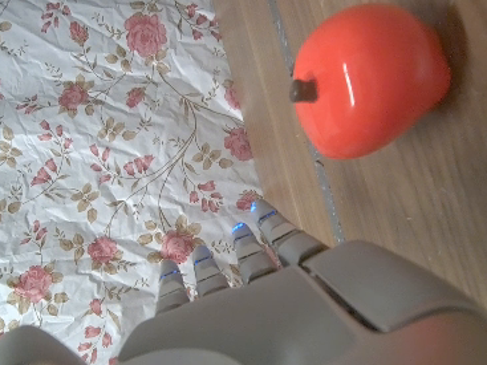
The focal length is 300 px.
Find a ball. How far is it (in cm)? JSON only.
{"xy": [372, 77], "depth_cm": 10.6}
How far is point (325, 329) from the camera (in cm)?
5.7
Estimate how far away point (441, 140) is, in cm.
13.3
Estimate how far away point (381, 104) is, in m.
0.108
